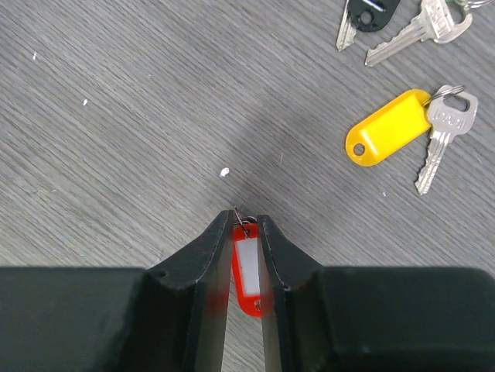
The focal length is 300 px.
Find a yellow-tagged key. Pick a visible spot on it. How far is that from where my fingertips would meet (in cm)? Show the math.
Where the fingertips would meet: at (242, 222), depth ≈ 14.9 cm
Yellow-tagged key: at (401, 120), depth ≈ 14.5 cm
Forward = object depth − fingertip depth = 14.5 − 14.9 = -0.4 cm
Right of the fingertips ≈ 7.6 cm
Down from the fingertips ≈ -4.9 cm
Distance = √(forward² + right² + down²) = √((-0.4)² + 7.6² + (-4.9)²) = 9.1 cm
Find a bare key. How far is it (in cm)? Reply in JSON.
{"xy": [435, 25], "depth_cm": 14.2}
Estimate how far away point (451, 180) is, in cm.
15.0
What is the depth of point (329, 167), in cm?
15.2
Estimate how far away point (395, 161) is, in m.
0.150
